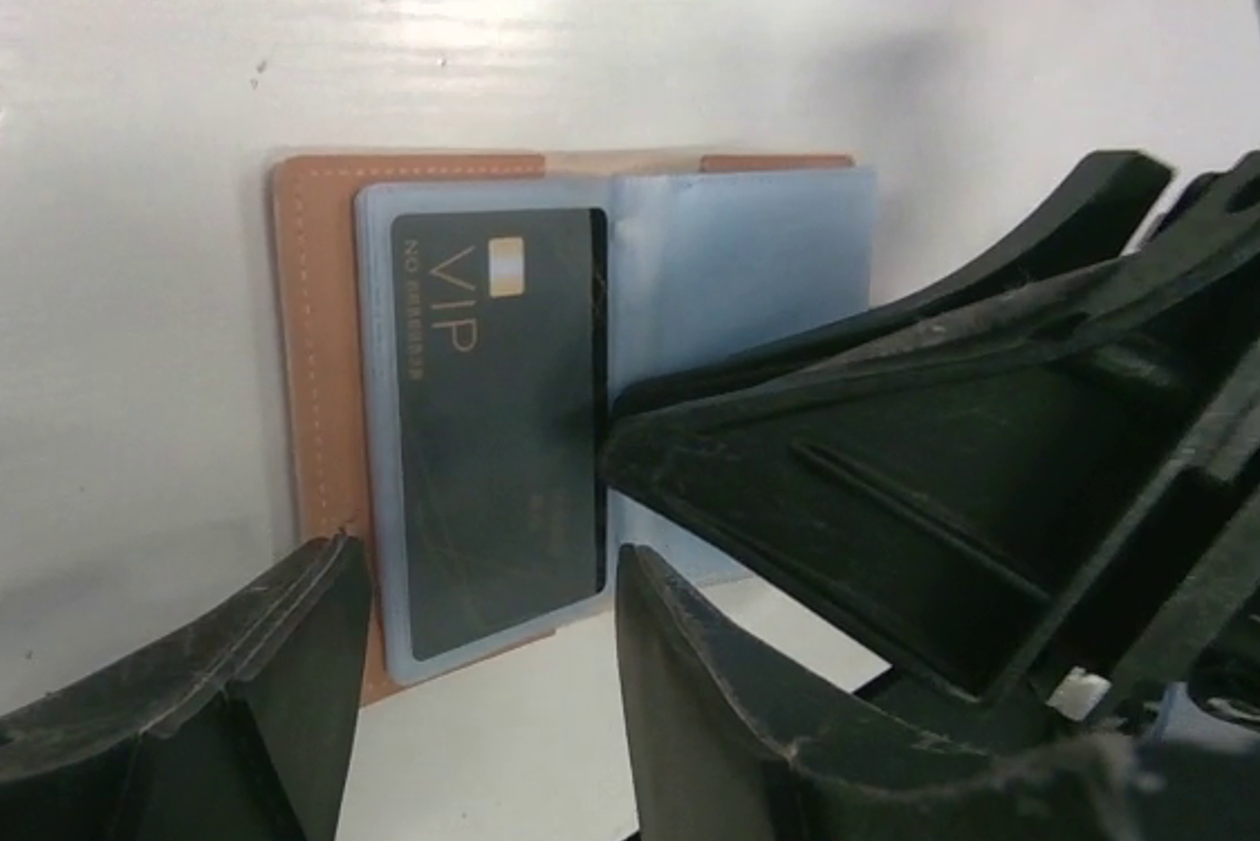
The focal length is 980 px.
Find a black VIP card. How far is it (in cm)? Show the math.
Pixel: (494, 270)
Edges: (496, 211), (509, 626)
Apparent size = √((509 - 496)² + (626 - 211)²) = 415 px
Physical size ≈ 8.5 cm
Distance from the camera = focal length × physical size / apparent size = 980 × 8.5 / 415 = 20.1 cm
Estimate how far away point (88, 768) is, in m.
0.06
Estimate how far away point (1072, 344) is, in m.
0.15
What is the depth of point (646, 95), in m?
0.21
